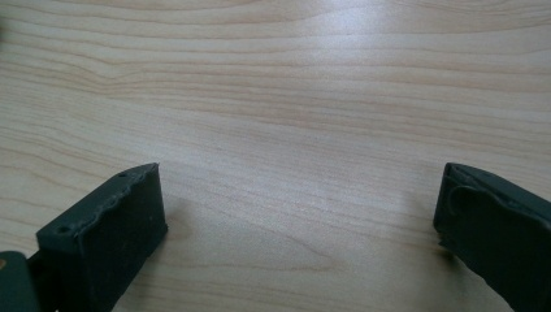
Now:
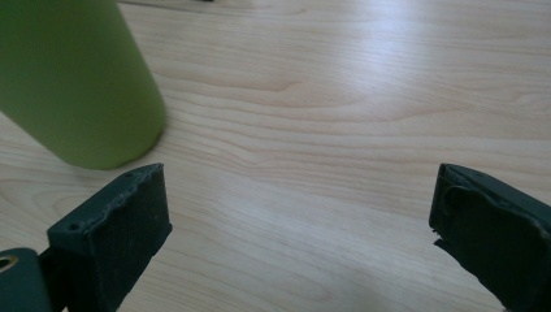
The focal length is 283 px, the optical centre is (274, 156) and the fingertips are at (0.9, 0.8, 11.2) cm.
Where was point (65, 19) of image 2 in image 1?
out of view
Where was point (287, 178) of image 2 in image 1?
[155, 93]
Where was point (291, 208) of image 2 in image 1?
[154, 129]
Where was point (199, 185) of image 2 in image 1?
[34, 109]
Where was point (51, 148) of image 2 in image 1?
out of view
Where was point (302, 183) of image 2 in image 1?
[172, 98]
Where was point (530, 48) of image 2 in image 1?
out of view
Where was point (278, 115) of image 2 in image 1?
[154, 20]
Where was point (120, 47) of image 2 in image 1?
out of view
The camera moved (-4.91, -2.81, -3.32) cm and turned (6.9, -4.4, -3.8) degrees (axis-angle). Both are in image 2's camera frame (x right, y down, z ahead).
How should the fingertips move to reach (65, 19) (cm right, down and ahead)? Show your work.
In image 1: out of view, so can't triangulate
Estimated depth ≈ 10.7 cm
Right of the camera ≈ -8.0 cm
Down from the camera ≈ -5.3 cm
Offset = (right, down, depth) − fingertips = (-8.0, -5.3, 10.7) − (0.9, 0.8, 11.2) = (-8.9, -6.1, -0.5) cm
If I closed now, would that point be between the fingertips? no
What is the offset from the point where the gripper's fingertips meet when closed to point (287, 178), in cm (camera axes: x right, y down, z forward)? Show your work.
In image 1: (155, 93)
Lens distortion: small
Without the rotation = (155, 93) rotated by (-6.9, 4.4, 3.8) degrees = (185, 123)
Shift in x = 185 − 287 = -102 px
Pixels from centre = 185 − 274 = -89 px
Depth = (focal length × move right − pixels from centre × move ahead) ÷ shift = (283 × (-4.91) − (-89) × (-3.32)) ÷ (-102) = (-1389.53 − 295.48) ÷ (-102) = -1685.01 ÷ (-102) = 16.5 cm
Right of the camera = (x − centre x) × depth ÷ focal length = (287 − 274) × 16.5 ÷ 283 = 0.8 cm
Down from the camera = (y − centre y) × depth ÷ focal length = (178 − 156) × 16.5 ÷ 283 = 1.3 cm
Offset = (right, down, depth) − fingertips = (0.8, 1.3, 16.5) − (0.9, 0.8, 11.2) = (-0.1, 0.5, 5.3) cm
If I closed now, would that point be between the fingertips? no
